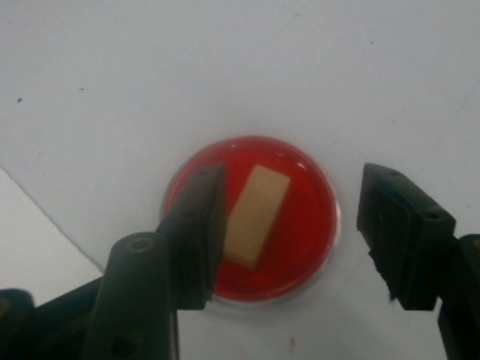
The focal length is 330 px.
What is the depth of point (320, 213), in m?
0.145
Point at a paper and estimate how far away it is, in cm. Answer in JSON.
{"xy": [2, 218], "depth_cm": 15.4}
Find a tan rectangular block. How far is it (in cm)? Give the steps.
Pixel: (254, 216)
Edges: (233, 260), (272, 170)
Span in the image = sqrt((272 - 233)**2 + (260 - 170)**2) = 98 px
Physical span ~ 4.1 cm
Distance from the camera = focal length * physical span / span in the image = 330 * 4.1 / 98 = 13.8 cm
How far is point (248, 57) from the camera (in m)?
0.201
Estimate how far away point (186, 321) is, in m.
0.138
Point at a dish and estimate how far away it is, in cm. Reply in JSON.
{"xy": [303, 225], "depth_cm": 14.3}
